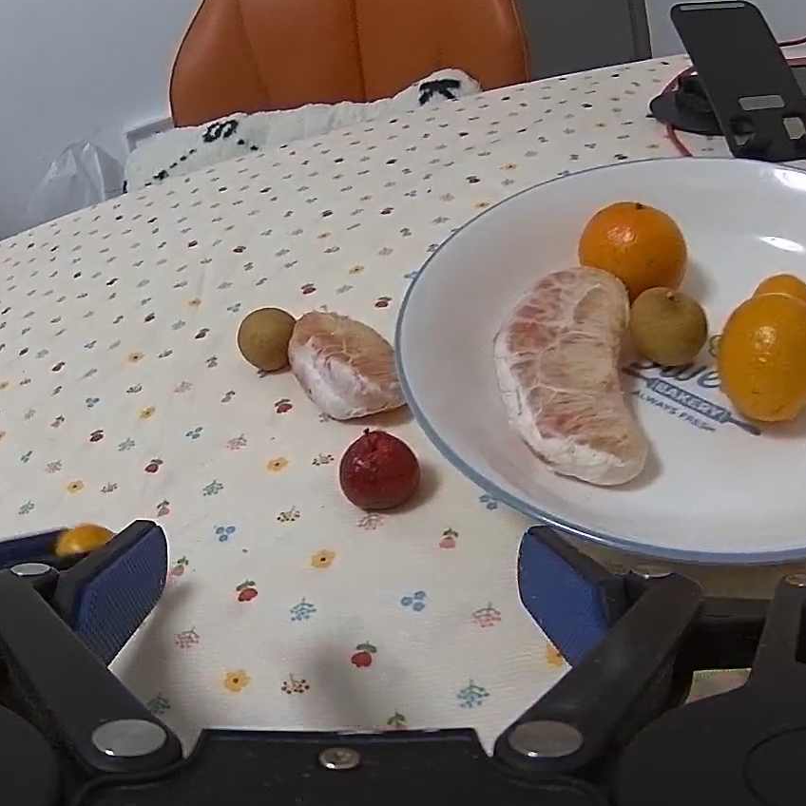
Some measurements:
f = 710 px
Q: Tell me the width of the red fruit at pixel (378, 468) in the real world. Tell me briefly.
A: Roughly 25 mm.
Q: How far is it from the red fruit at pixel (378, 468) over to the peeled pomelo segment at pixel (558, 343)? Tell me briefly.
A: Estimated: 70 mm.
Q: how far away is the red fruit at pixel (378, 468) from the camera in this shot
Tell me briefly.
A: Somewhere near 216 mm.
